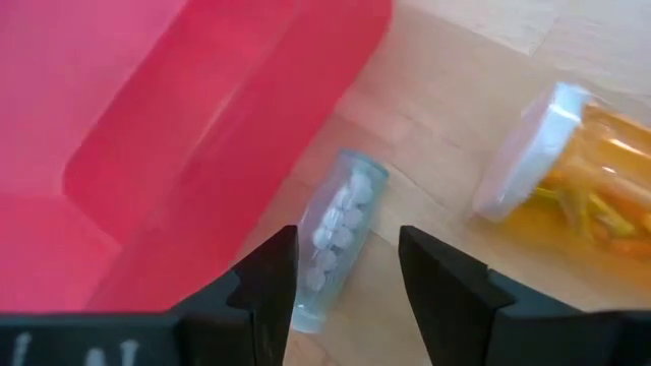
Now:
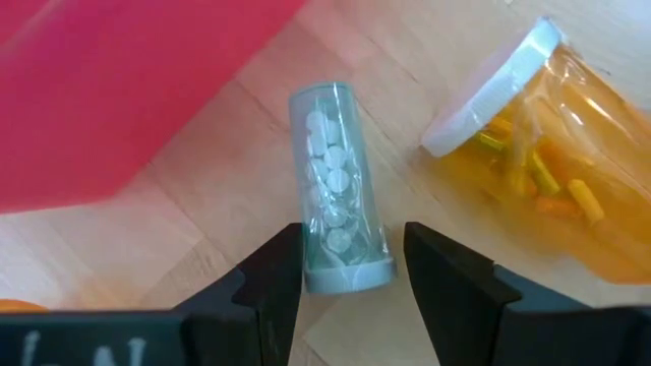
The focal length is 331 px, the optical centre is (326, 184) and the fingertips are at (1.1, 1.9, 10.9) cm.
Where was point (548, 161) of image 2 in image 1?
[611, 202]
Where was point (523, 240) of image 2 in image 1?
[607, 286]
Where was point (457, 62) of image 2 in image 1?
[494, 121]
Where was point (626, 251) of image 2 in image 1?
out of view
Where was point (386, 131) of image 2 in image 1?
[438, 199]
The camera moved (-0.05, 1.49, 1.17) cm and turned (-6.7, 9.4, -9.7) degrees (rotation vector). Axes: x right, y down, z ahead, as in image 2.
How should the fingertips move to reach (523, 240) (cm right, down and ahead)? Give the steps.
Match in image 1: (607, 286)
Lens distortion: small
With the camera's turn undone = (607, 286) rotated by (6.7, -9.4, 9.7) degrees = (503, 272)
Parallax in y = 272 − 240 = 32 px
Pixels from centre = 272 − 184 = 88 px
Depth = (focal length × move down − pixels from centre × move ahead) ÷ parallax = (331 × 1.49 − 88 × 1.17) ÷ 32 = (493.19 − 102.96) ÷ 32 = 390.23 ÷ 32 = 12.2 cm
Right of the camera = (x − centre x) × depth ÷ focal length = (523 − 326) × 12.2 ÷ 331 = 7.3 cm
Down from the camera = (y − centre y) × depth ÷ focal length = (240 − 184) × 12.2 ÷ 331 = 2.1 cm
From the fingertips = (right, down, depth) − fingertips = (7.3, 2.1, 12.2) − (1.1, 1.9, 10.9) = (6.2, 0.2, 1.3) cm
Would the fingertips close on that exact spot? no
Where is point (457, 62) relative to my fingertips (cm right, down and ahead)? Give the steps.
Match in image 1: (494, 121)
Lens distortion: small
With the camera's turn undone = (494, 121) rotated by (6.7, -9.4, 9.7) degrees = (444, 110)
Parallax in y = 110 − 62 = 48 px
Pixels from centre = 110 − 184 = -74 px
Depth = (focal length × move down − pixels from centre × move ahead) ÷ parallax = (331 × 1.49 − (-74) × 1.17) ÷ 48 = (493.19 − (-86.58)) ÷ 48 = 579.77 ÷ 48 = 12.1 cm
Right of the camera = (x − centre x) × depth ÷ focal length = (457 − 326) × 12.1 ÷ 331 = 4.8 cm
Down from the camera = (y − centre y) × depth ÷ focal length = (62 − 184) × 12.1 ÷ 331 = -4.5 cm
From the fingertips = (right, down, depth) − fingertips = (4.8, -4.5, 12.1) − (1.1, 1.9, 10.9) = (3.7, -6.4, 1.2) cm
Would the fingertips close on that exact spot? no
